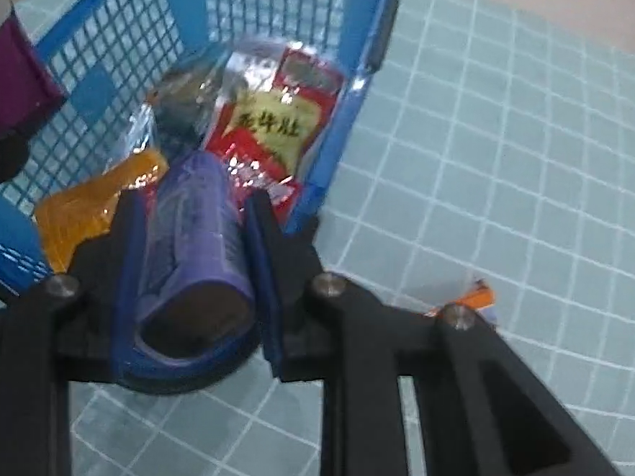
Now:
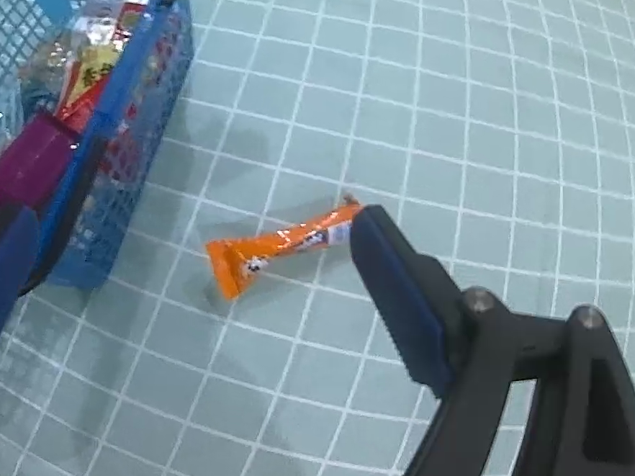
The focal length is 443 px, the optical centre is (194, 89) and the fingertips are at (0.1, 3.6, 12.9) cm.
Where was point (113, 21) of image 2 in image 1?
[273, 66]
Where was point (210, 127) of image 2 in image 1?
[352, 193]
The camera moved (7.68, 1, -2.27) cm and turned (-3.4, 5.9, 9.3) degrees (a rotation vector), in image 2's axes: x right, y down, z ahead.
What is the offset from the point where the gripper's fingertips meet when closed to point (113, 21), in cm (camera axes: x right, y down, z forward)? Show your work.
In image 1: (273, 66)
Lens distortion: small
Corrected for the turn = (273, 66) rotated by (3.4, -5.9, -9.3) degrees = (220, 31)
Parallax in x = 220 - 113 = 107 px
Pixels from centre = 220 - 194 = 26 px
Depth = (focal length × move right - pixels from centre × move ahead) / parallax = (443 × 7.68 - 26 × (-2.27)) / 107 = (3402.24 - (-59.02)) / 107 = 3461.26 / 107 = 32.3 cm
Right of the camera = (x - centre x) × depth / focal length = (113 - 194) × 32.3 / 443 = -5.9 cm
Down from the camera = (y - centre y) × depth / focal length = (21 - 89) × 32.3 / 443 = -5.0 cm
Offset = (right, down, depth) - fingertips = (-5.9, -5.0, 32.3) - (0.1, 3.6, 12.9) = (-6.0, -8.6, 19.4) cm
Between the fingers? no
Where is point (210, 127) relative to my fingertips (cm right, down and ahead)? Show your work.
In image 1: (352, 193)
Lens distortion: too large to triangulate
Depth ≈ 32.6 cm
Right of the camera = (x - centre x) × depth / focal length = (210 - 194) × 32.6 / 443 = 1.2 cm
Down from the camera = (y - centre y) × depth / focal length = (127 - 89) × 32.6 / 443 = 2.8 cm
Offset = (right, down, depth) - fingertips = (1.2, 2.8, 32.6) - (0.1, 3.6, 12.9) = (1.1, -0.8, 19.7) cm
Between the fingers? no
